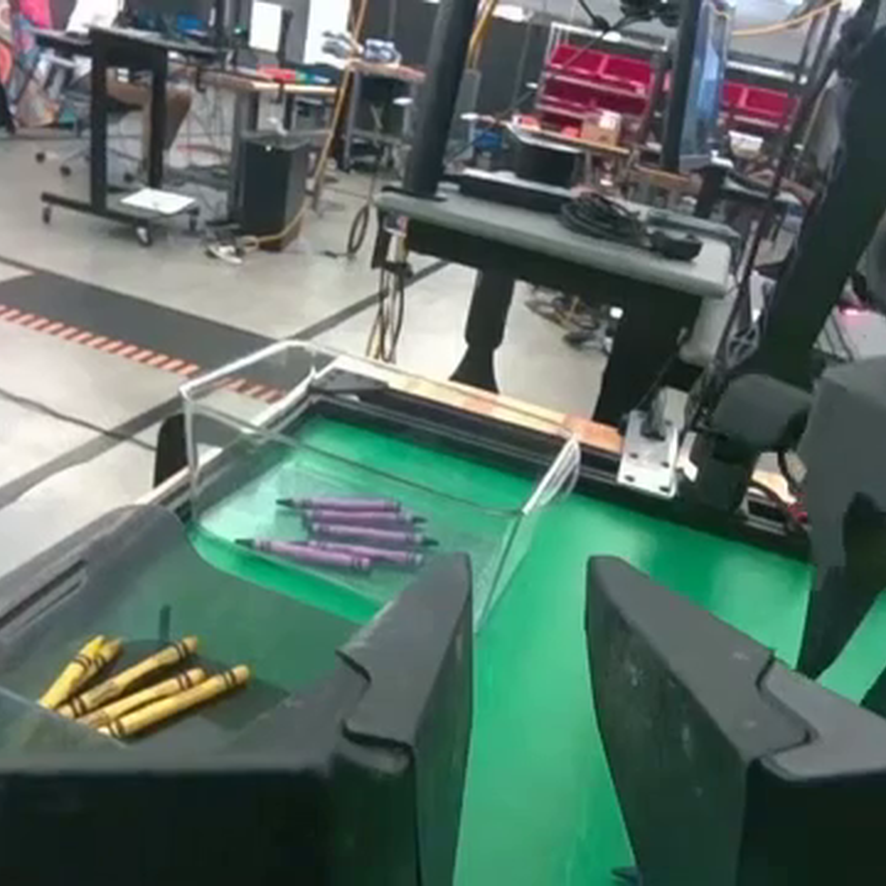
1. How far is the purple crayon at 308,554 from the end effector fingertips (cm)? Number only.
43.6
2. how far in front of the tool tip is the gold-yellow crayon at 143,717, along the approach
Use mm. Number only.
214
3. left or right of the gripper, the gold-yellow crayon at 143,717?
left
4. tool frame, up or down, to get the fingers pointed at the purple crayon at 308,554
down
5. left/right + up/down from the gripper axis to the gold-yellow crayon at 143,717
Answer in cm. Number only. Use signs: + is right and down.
-16.1, 19.2
